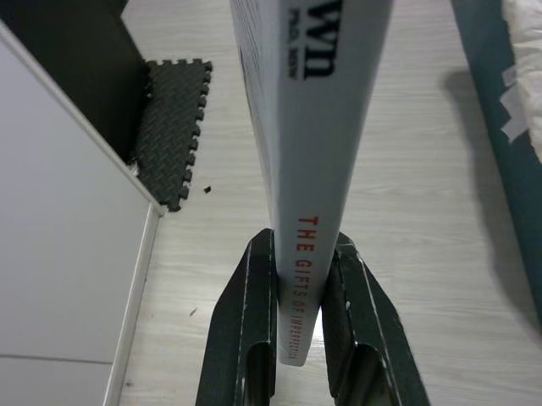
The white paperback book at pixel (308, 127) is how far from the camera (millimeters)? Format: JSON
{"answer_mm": 55}
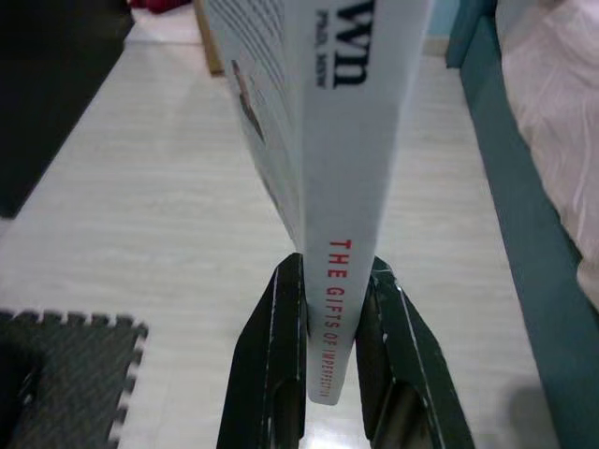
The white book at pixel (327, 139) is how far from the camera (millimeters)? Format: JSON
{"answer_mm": 55}
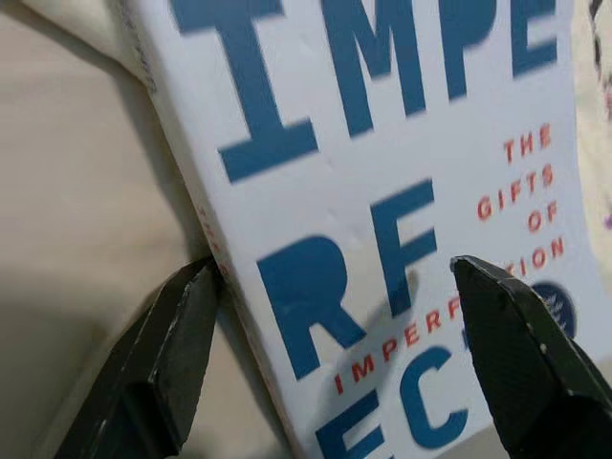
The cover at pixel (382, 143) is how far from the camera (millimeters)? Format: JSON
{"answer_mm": 102}
